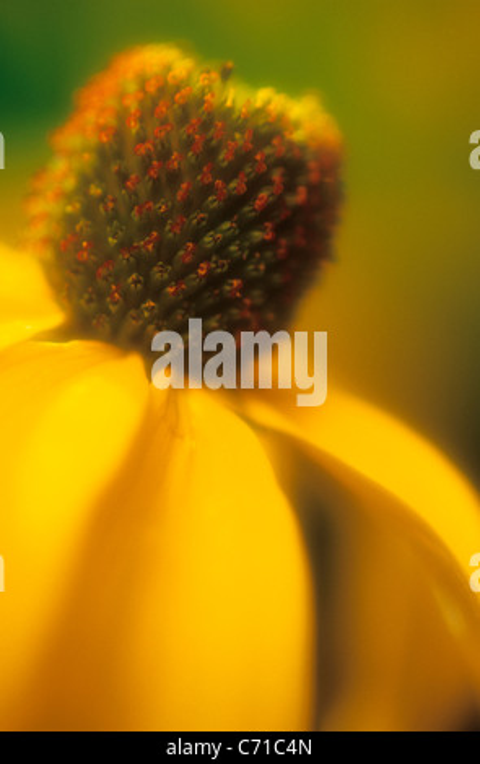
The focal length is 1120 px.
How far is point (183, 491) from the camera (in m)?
0.069
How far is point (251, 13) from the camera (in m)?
0.079
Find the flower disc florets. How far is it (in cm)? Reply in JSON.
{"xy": [184, 202], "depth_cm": 7.1}
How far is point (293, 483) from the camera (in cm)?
7.3
